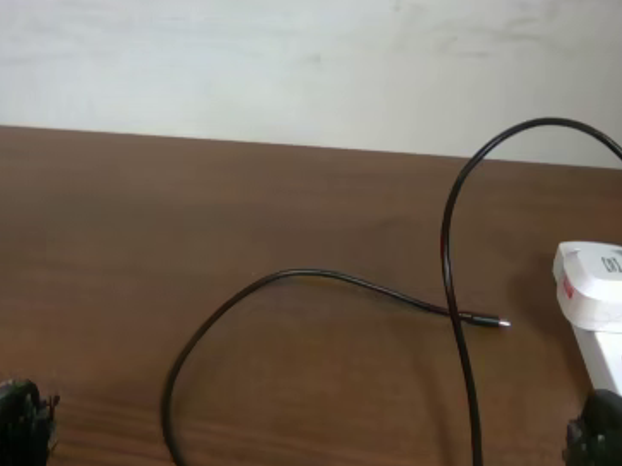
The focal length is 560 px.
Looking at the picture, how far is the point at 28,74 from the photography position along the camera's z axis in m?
0.631

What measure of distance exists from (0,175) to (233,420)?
1.324 feet

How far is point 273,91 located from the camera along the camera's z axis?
601 mm

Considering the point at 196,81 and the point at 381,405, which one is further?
the point at 196,81

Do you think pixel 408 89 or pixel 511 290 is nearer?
pixel 511 290

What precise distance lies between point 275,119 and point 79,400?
38.3 centimetres

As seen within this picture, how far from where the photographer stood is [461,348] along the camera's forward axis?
34.9 cm

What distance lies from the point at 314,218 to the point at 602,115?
1.064 ft

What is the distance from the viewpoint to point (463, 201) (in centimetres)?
52.5

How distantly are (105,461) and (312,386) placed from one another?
0.117 m

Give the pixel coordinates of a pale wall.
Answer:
(287,5)

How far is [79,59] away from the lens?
613 millimetres

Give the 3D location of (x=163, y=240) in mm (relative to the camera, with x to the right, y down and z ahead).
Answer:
(-121, 6, 461)

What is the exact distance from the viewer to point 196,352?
0.352 meters

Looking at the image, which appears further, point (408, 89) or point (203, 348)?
point (408, 89)

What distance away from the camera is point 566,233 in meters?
0.476

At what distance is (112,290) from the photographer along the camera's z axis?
40.4 cm

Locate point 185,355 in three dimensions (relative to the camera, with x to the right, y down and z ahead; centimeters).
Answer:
(-7.7, 7.5, 34.8)
